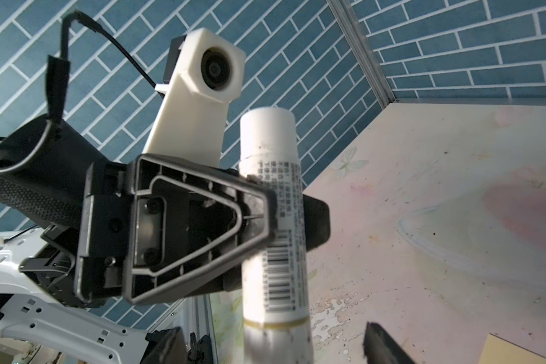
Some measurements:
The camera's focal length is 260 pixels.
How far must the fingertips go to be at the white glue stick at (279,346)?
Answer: 0.7 cm
